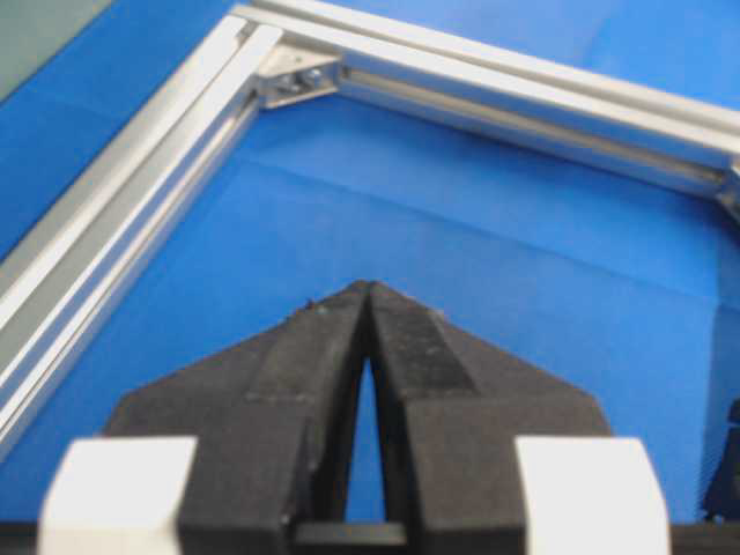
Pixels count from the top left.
From where the camera is, is the spot at <644, 91> the more distant one compared to the spot at <143, 41>?
no
Please report the distance between the lens and the spot at <589, 239>. Give it in cm. Reply in plain English.
About 28.8 centimetres from the camera.
what is distance of the spot at <257, 123> to the camera
Give it in cm. Reply in plain English.
It's about 32.3 centimetres away.
Let me know the depth of the spot at <628, 35>. Give it in cm. Reply in plain English.
I'd say 38.4 centimetres.
